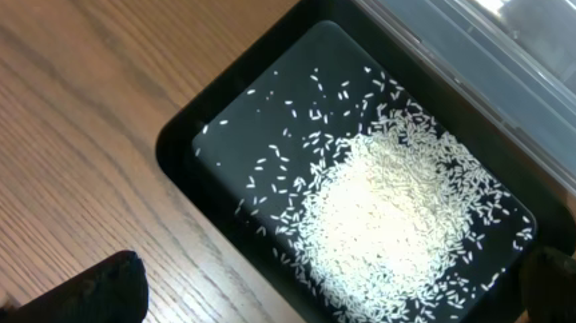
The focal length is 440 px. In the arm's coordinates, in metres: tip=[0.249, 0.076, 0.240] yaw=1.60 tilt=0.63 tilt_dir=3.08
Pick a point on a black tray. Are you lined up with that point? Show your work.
Black tray: pixel (324, 20)
Going straight down, the gripper lands at: (310, 216)
Error right in the picture ~ 0.009 m
Error up in the picture ~ 0.159 m
Picture right, in the arm's axes = (cos(yaw), sin(yaw)) = (cos(1.60), sin(1.60)) = (-0.029, 1.000)
Picture up, in the arm's axes = (-sin(yaw), cos(yaw)) = (-1.000, -0.029)
Move = error right * picture right + error up * picture up = 0.009 * (-0.029, 1.000) + 0.159 * (-1.000, -0.029) = (-0.159, 0.004) m
New position = tip + move = (0.249, 0.076) + (-0.159, 0.004) = (0.090, 0.080) m
Length of the move = sqrt((-0.159)**2 + 0.004**2) = 0.159 m
Lined up (within 0.02 m)? 0.159 >= 0.02, so no
